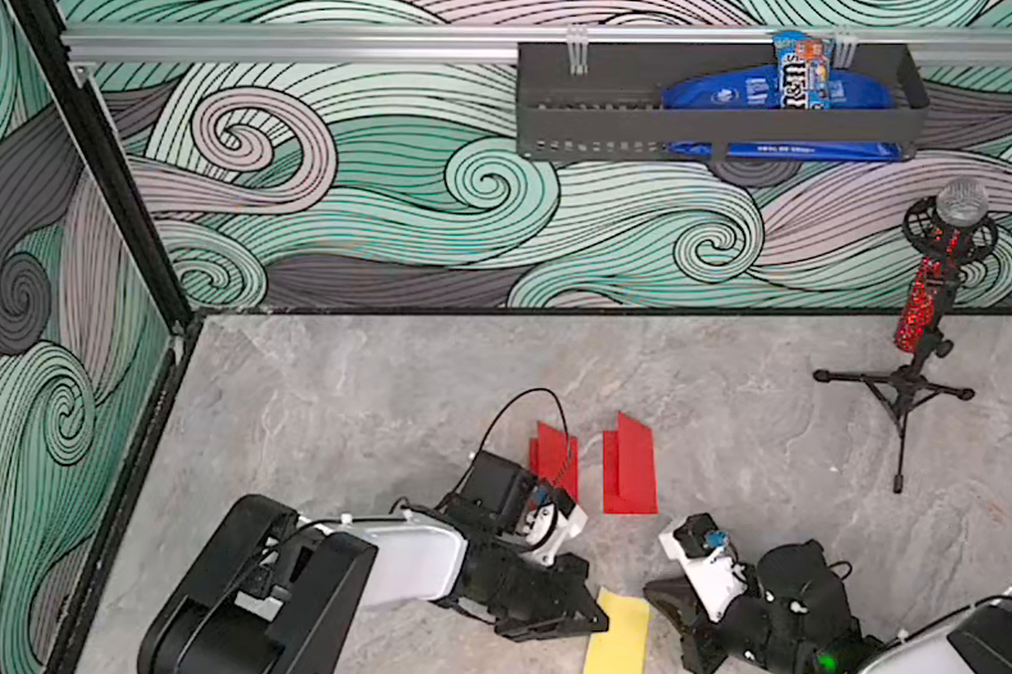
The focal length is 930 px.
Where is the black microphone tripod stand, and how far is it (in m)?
(902, 390), 1.077 m
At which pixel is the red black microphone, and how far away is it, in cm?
(953, 227), 97.5 cm
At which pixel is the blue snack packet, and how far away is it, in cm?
(802, 73), 91.7 cm
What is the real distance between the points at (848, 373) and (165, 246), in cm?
88.4
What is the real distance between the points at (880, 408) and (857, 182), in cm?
27.5
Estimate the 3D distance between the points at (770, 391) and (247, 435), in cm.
63.8
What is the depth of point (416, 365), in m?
1.194
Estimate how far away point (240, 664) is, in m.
0.511
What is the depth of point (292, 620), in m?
0.522
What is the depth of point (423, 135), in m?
1.082
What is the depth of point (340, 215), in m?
1.172
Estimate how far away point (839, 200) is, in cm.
115.6
